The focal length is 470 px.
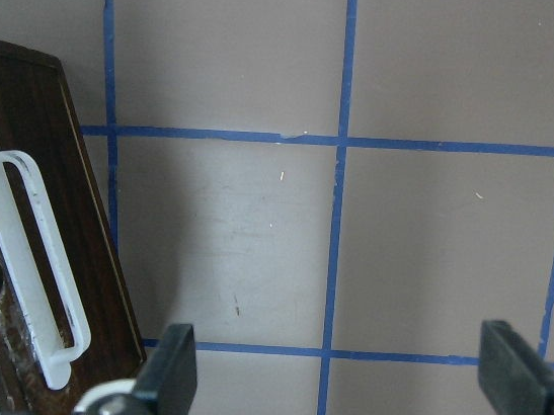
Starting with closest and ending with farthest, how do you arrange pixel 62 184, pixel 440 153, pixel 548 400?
pixel 548 400, pixel 62 184, pixel 440 153

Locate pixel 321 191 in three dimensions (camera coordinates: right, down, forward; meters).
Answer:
(0.046, -0.016, 0.493)

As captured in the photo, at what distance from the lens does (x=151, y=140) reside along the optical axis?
49.7 cm

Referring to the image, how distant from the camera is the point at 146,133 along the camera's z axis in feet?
1.628

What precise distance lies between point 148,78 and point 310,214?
0.214 metres

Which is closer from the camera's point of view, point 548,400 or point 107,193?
point 548,400

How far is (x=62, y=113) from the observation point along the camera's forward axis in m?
0.473

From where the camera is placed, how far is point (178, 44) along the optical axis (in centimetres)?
47.8

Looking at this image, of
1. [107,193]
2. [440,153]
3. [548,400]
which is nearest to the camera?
[548,400]

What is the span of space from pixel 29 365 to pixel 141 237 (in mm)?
190

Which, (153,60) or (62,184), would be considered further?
(153,60)

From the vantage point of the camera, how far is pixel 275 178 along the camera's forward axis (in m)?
0.494

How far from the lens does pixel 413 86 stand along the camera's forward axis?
0.466 metres

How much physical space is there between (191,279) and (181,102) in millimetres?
188

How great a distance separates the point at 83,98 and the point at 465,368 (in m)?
0.500

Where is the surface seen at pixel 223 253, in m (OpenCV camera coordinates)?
(-0.058, 0.050, 0.513)

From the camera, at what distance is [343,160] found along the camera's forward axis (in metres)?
0.485

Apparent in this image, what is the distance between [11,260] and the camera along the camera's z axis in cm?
34.7

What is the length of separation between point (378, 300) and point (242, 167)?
20.4 cm

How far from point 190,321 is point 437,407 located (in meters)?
0.296

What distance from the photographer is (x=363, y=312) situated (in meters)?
0.513

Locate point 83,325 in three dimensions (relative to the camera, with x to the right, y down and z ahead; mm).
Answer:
(-147, 90, 366)
